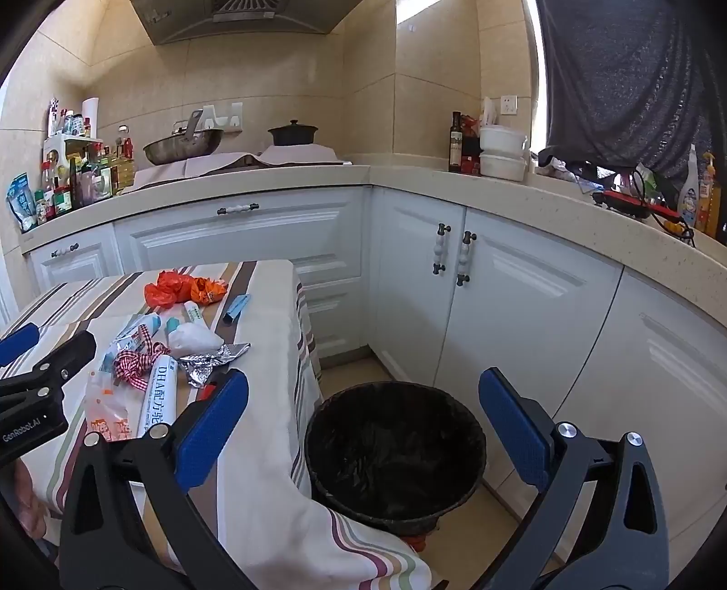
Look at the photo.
distance camera the spot at column 345, row 307
Use millimetres. Answer: Maybe 1005 mm.
distance camera the spot at column 175, row 319
Use millimetres. Answer: Maybe 312 mm.
distance camera the spot at column 498, row 174
Use millimetres. Answer: Maybe 822 mm.
distance camera the spot at column 288, row 88
Use millimetres. Answer: Maybe 1017 mm.
